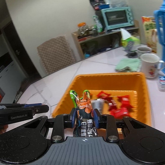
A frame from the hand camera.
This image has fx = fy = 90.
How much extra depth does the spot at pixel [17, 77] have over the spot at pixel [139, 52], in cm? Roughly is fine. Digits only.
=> 207
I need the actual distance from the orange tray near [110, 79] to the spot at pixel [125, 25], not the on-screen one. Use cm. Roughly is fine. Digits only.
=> 113
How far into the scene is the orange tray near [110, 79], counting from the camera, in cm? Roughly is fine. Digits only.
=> 34
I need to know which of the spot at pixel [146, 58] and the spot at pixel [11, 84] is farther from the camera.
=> spot at pixel [11, 84]
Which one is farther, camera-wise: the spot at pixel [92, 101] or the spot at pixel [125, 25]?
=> spot at pixel [125, 25]
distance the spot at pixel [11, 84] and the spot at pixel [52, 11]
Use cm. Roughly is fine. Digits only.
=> 214
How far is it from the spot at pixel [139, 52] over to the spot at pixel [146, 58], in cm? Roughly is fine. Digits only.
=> 9
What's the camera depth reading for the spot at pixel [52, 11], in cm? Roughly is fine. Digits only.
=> 104
